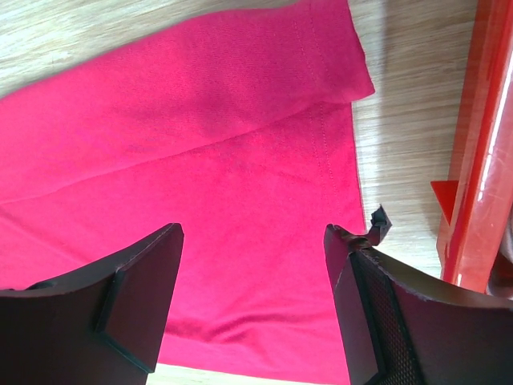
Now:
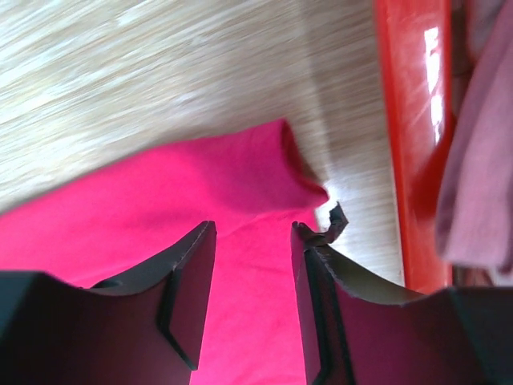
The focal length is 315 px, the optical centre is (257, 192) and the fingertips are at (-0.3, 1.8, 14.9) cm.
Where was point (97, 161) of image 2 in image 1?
[123, 36]
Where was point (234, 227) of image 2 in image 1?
[259, 124]
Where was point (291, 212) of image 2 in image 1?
[329, 107]
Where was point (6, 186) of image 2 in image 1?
[13, 63]
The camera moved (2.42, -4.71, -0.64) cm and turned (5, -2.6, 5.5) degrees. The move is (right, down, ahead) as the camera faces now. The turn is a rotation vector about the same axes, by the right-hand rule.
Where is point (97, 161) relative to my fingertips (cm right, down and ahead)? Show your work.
In image 1: (123, 36)
Lens distortion: small
Without the rotation = (123, 36) rotated by (-5, 2.6, -5.5) degrees = (132, 83)
Disparity in y = 83 - 161 = -78 px
Pixels from centre = 83 - 192 = -109 px
Depth = (focal length × move down - pixels from centre × move ahead) / disparity = (315 × (-4.71) - (-109) × (-0.64)) / (-78) = (-1483.65 - 69.76) / (-78) = -1553.41 / (-78) = 19.9 cm
Right of the camera = (x - centre x) × depth / focal length = (97 - 257) × 19.9 / 315 = -10.1 cm
Down from the camera = (y - centre y) × depth / focal length = (161 - 192) × 19.9 / 315 = -2.0 cm
Offset = (right, down, depth) - fingertips = (-10.1, -2.0, 19.9) - (-0.3, 1.8, 14.9) = (-9.8, -3.8, 5.0) cm
Between the fingers? no
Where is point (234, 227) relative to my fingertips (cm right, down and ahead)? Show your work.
In image 1: (259, 124)
Lens distortion: small
Without the rotation = (259, 124) rotated by (-5, 2.6, -5.5) degrees = (268, 152)
Disparity in y = 152 - 227 = -75 px
Pixels from centre = 152 - 192 = -40 px
Depth = (focal length × move down - pixels from centre × move ahead) / disparity = (315 × (-4.71) - (-40) × (-0.64)) / (-75) = (-1483.65 - 25.6) / (-75) = -1509.25 / (-75) = 20.1 cm
Right of the camera = (x - centre x) × depth / focal length = (234 - 257) × 20.1 / 315 = -1.5 cm
Down from the camera = (y - centre y) × depth / focal length = (227 - 192) × 20.1 / 315 = 2.2 cm
Offset = (right, down, depth) - fingertips = (-1.5, 2.2, 20.1) - (-0.3, 1.8, 14.9) = (-1.2, 0.4, 5.2) cm
Between the fingers? no
